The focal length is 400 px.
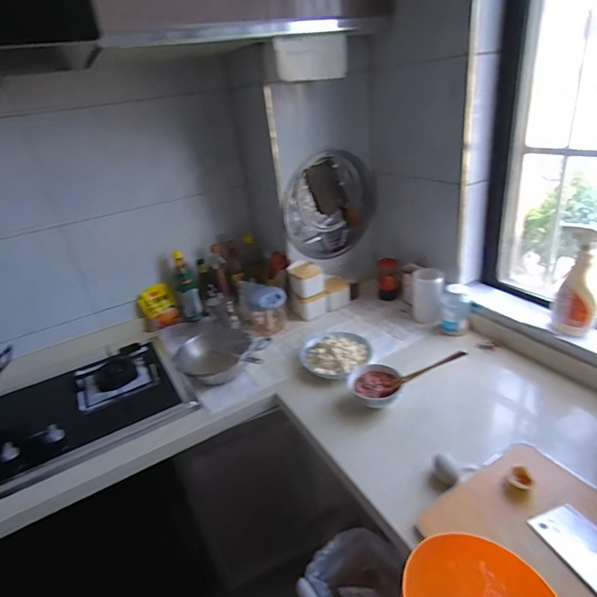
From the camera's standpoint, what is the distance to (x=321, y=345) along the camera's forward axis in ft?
3.657

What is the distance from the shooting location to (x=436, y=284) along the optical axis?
1186 millimetres

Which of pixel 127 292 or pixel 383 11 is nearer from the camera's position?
pixel 383 11

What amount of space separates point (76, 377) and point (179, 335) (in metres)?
0.324

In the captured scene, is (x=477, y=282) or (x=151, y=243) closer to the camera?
(x=477, y=282)

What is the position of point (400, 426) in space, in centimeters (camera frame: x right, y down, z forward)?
(23.4, 29.3, 92.5)

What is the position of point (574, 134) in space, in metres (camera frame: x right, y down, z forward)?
(0.710, -0.421, 1.034)

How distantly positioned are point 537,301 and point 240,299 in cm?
89.7

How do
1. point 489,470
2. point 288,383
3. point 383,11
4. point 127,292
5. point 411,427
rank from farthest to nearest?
point 127,292 > point 383,11 > point 288,383 > point 411,427 > point 489,470

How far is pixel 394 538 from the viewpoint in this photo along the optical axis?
71.5 cm

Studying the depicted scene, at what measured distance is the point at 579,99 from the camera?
3.274 feet

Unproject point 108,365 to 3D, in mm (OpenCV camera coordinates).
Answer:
(-574, 203, 1217)

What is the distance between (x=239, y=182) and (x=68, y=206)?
545 millimetres

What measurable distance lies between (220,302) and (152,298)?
300 millimetres

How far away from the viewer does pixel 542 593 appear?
0.405 m

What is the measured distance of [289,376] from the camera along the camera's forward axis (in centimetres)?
105.5

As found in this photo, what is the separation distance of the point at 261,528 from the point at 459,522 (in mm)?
712

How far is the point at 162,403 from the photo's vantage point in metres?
1.084

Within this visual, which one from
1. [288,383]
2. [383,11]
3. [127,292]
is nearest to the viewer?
[288,383]

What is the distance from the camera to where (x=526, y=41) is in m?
0.935

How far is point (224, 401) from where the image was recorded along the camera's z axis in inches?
40.96

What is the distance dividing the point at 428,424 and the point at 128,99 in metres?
1.230

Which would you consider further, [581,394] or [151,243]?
[151,243]
